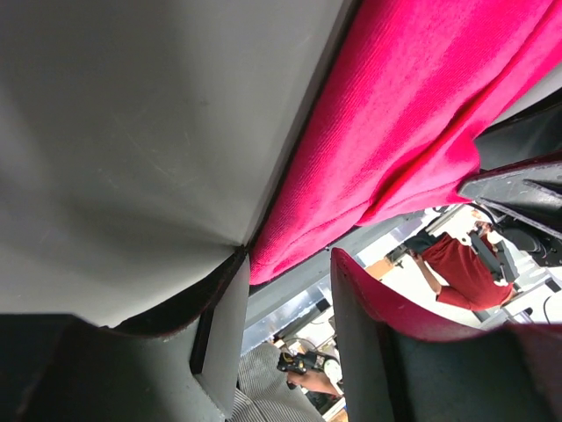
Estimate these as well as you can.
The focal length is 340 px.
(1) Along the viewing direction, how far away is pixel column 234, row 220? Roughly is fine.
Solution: 115 mm
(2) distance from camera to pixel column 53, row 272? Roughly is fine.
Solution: 76 mm
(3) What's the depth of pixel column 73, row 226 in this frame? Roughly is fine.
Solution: 67 mm
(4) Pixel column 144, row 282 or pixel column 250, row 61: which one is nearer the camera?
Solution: Pixel column 250, row 61
